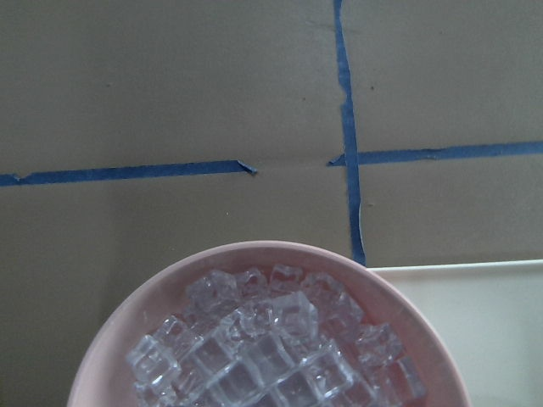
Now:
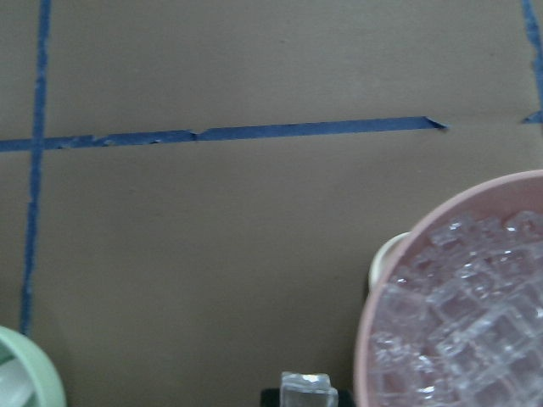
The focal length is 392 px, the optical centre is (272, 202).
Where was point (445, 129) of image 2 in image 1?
[253, 172]
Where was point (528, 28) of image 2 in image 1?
[340, 72]
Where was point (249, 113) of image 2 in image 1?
[71, 157]
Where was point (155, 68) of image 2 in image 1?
out of view
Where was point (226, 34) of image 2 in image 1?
[54, 78]
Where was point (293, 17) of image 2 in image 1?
[118, 61]
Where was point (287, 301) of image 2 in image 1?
hidden
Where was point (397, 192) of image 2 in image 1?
[207, 233]
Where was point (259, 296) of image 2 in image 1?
[73, 336]
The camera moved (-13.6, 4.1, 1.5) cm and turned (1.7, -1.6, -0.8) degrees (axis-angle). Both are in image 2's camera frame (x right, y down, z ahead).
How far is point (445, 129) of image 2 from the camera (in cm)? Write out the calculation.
In image 1: (253, 172)
Lens distortion: small
Without the rotation = (253, 172) rotated by (-1.7, 1.6, 0.8) degrees = (264, 184)
Shift in x = 264 - 445 = -181 px
Pixels from centre = 264 - 272 = -8 px
Depth = (focal length * move right - pixels from centre * move ahead) / shift = (392 * (-13.6) - (-8) * 1.5) / (-181) = (-5331.2 - (-12)) / (-181) = -5319.2 / (-181) = 29.4 cm
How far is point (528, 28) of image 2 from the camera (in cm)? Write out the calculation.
In image 1: (340, 72)
Lens distortion: small
Without the rotation = (340, 72) rotated by (-1.7, 1.6, 0.8) degrees = (352, 85)
Shift in x = 352 - 528 = -176 px
Pixels from centre = 352 - 272 = 80 px
Depth = (focal length * move right - pixels from centre * move ahead) / shift = (392 * (-13.6) - 80 * 1.5) / (-176) = (-5331.2 - 120) / (-176) = -5451.2 / (-176) = 31.0 cm
